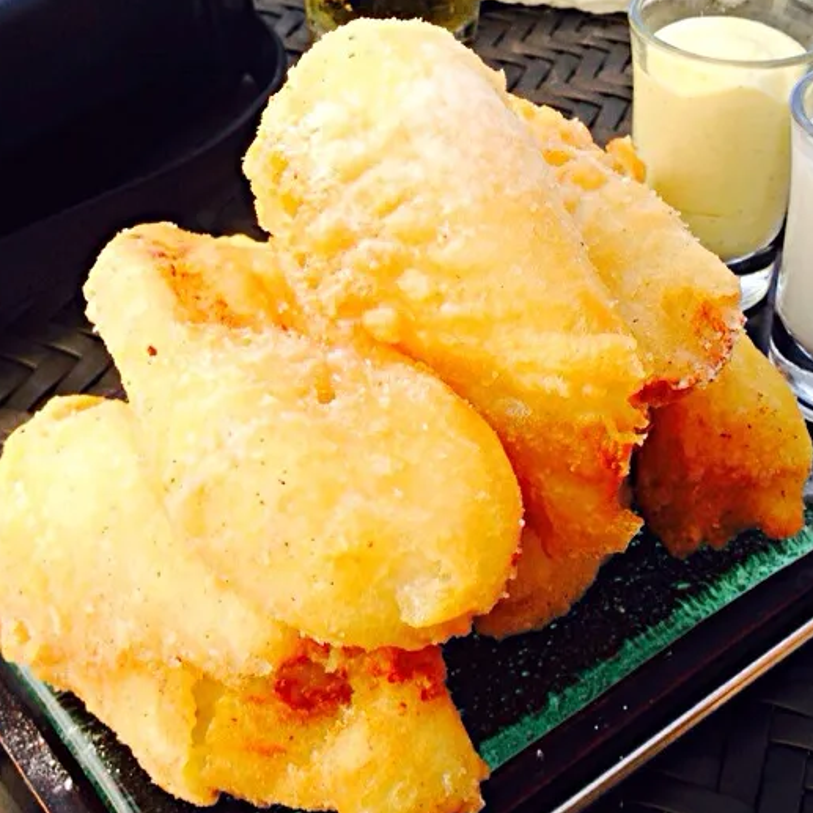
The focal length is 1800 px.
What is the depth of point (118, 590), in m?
0.302
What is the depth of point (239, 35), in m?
0.463
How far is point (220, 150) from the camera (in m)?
0.439
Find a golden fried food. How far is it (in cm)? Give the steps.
Location: (458, 261)
Endpoints: (316, 44), (632, 535)
Apparent size = sqrt((632 - 316)^2 + (535 - 44)^2) = 584 px
Physical size ≈ 9.8 cm
Depth = focal length * physical size / apparent size = 1800 * 9.8 / 584 = 30.2 cm
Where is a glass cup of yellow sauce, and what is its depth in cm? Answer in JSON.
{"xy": [725, 107], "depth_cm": 39.9}
